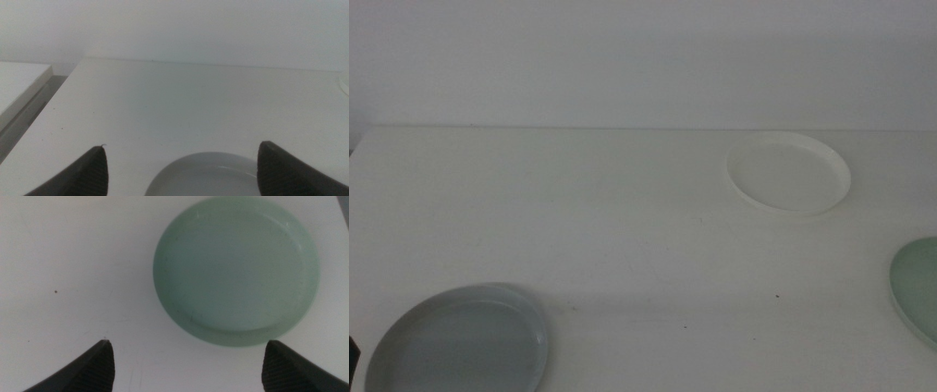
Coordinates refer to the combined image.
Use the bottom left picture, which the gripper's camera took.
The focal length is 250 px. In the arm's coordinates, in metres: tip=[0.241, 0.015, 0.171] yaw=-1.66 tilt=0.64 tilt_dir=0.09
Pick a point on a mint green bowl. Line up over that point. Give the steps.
Mint green bowl: pixel (235, 269)
Spot straight below the gripper: (200, 361)
Offset right in the image ~ 0.046 m
Offset up in the image ~ 0.107 m
Image right, in the arm's axes = (cos(yaw), sin(yaw)) = (cos(-1.66), sin(-1.66)) = (-0.089, -0.996)
Image up, in the arm's axes = (-sin(yaw), cos(yaw)) = (0.996, -0.089)
Move = offset right * image right + offset up * image up = 0.046 * (-0.089, -0.996) + 0.107 * (0.996, -0.089) = (0.102, -0.055) m
Target = tip + move = (0.241, 0.015) + (0.102, -0.055) = (0.343, -0.040) m
Distance to move = sqrt(0.102**2 + (-0.055)**2) = 0.116 m
Already lined up (within 0.02 m)? 0.116 >= 0.02, so no
